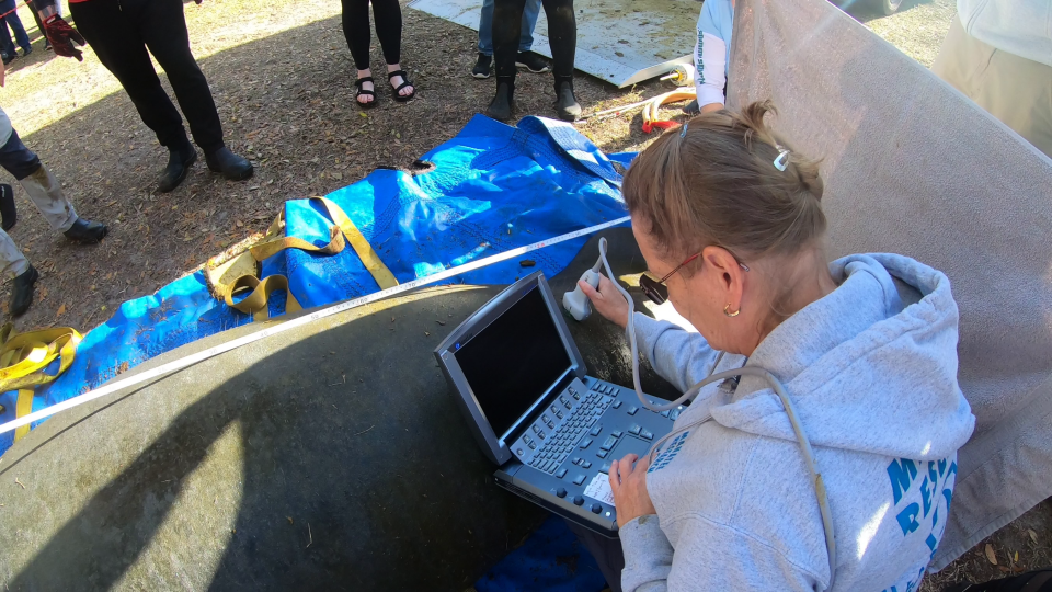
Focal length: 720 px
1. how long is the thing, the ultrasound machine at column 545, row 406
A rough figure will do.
362 mm.
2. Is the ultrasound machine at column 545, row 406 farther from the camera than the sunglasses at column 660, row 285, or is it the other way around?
The ultrasound machine lies farther out.
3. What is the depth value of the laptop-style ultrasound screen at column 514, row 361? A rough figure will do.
Estimated at 993 mm.
